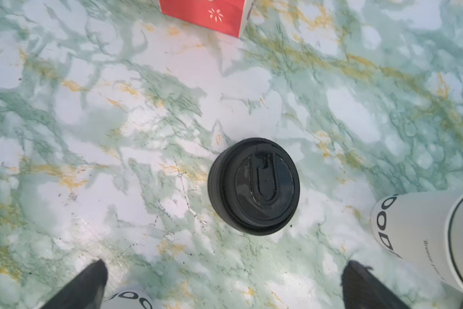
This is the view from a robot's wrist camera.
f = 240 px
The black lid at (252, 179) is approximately 8.7 cm in width.
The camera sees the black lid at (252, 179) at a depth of 23.1 cm.
